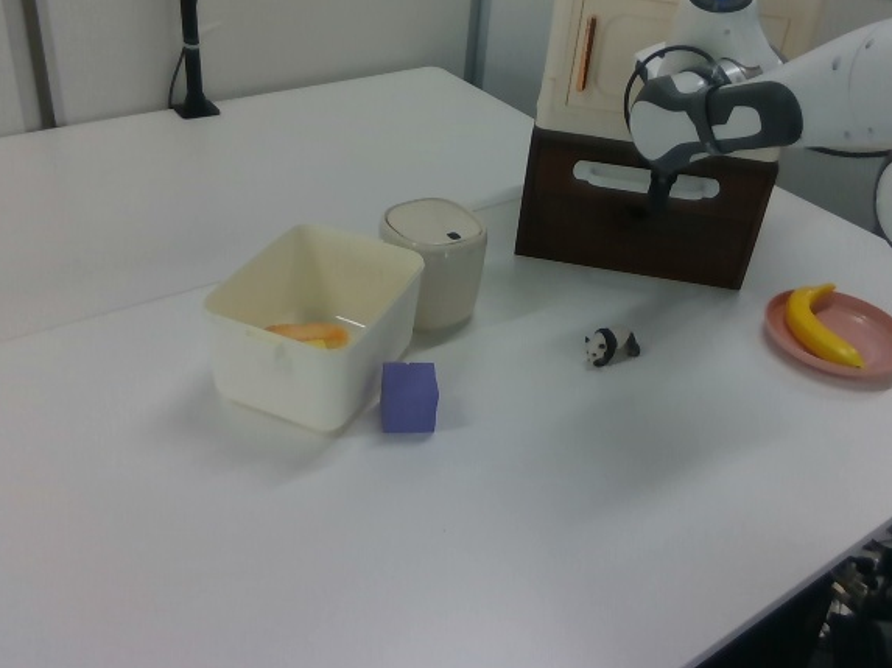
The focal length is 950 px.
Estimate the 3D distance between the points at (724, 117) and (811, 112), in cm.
9.3
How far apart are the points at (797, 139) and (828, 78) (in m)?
0.062
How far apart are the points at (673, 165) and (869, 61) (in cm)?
27.6
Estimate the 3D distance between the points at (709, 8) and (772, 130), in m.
0.220
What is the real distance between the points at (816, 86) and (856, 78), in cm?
4.5
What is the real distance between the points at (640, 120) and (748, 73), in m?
0.121
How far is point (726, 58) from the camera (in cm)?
102.5
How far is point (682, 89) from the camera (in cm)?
98.3
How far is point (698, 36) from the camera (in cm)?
102.9
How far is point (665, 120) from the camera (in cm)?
98.1
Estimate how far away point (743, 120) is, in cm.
87.9
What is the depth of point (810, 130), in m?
0.834
